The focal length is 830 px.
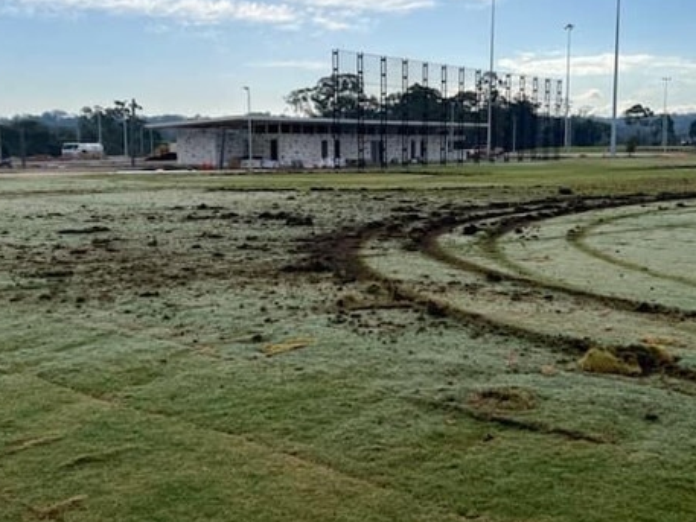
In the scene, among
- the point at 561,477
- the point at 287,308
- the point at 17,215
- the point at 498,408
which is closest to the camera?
the point at 561,477

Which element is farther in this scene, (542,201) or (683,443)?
(542,201)

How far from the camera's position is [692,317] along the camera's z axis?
7653mm

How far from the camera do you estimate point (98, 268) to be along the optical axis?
428 inches

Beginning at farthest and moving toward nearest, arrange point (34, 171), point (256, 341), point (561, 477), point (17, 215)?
point (34, 171), point (17, 215), point (256, 341), point (561, 477)

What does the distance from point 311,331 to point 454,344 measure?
4.13 feet

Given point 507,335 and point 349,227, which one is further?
point 349,227

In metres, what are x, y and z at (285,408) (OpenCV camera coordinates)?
(-0.38, 0.90, 5.14)

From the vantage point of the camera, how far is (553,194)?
24489mm

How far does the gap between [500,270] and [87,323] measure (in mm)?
5436

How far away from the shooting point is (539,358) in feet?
20.6

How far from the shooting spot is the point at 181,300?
8.62 metres

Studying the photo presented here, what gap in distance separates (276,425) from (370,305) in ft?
11.7

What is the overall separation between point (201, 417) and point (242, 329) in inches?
89.3

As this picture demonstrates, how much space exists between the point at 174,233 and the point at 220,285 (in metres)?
5.84

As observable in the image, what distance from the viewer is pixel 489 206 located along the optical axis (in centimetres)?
2064

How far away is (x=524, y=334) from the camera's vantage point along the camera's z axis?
7091 millimetres

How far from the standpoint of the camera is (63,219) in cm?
1792

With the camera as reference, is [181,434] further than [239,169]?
No

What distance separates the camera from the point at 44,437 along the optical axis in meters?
4.78

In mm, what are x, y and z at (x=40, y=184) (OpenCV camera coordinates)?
(-12062, -3010, 33521)

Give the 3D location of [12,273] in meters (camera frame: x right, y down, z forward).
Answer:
(-4.11, 0.14, 10.54)

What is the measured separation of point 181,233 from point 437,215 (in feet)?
19.6
